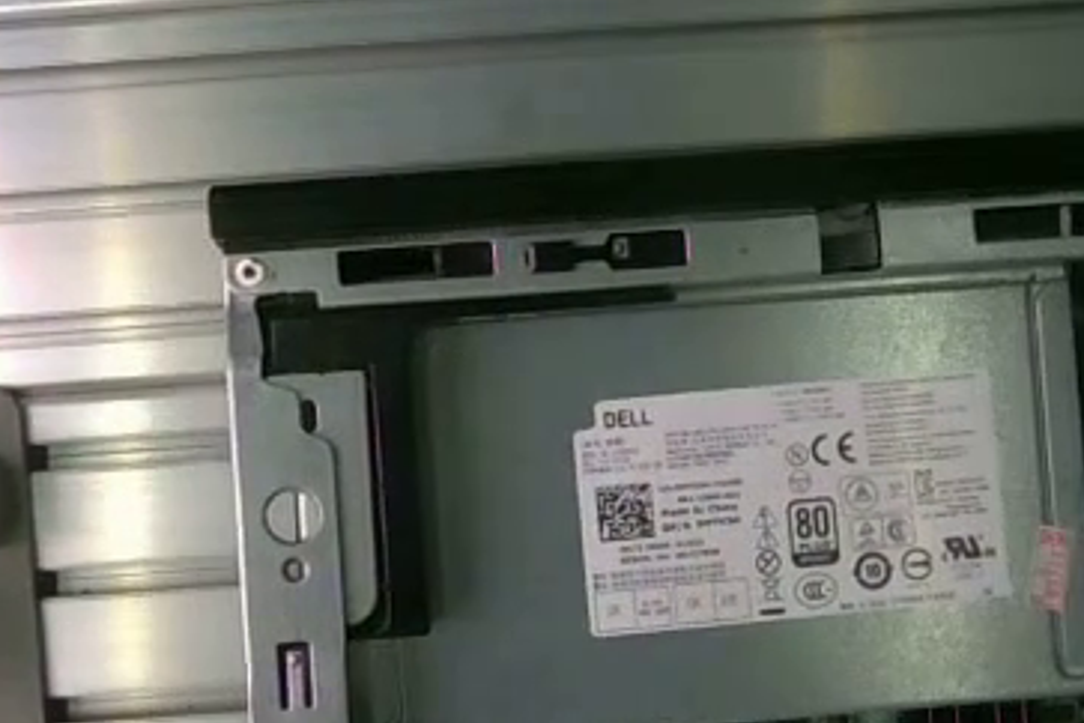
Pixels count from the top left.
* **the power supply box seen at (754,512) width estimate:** 7.6 centimeters
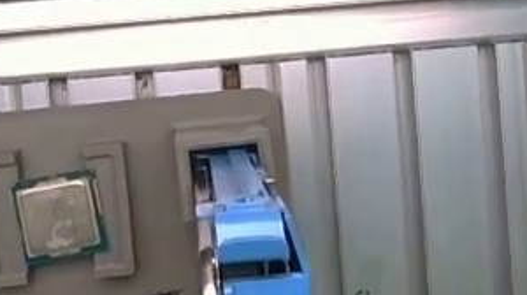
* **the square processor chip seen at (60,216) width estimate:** 3.5 centimeters
